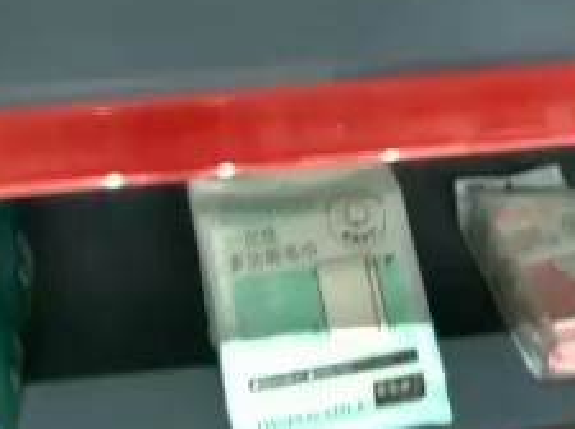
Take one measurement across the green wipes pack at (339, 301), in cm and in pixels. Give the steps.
Real size ≈ 17.1 cm
Edges: (213, 326), (419, 286)
Apparent size = sqrt((419 - 213)^2 + (326 - 286)^2) = 210 px
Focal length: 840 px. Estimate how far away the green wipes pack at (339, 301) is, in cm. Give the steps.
Distance = focal length * real size / apparent size = 840 * 17.1 / 210 = 68.4 cm
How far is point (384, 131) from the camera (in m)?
0.38
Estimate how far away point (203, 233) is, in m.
0.69
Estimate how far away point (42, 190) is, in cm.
37.9
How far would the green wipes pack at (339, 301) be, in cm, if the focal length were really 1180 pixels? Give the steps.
Distance = focal length * real size / apparent size = 1180 * 17.1 / 210 = 96.1 cm
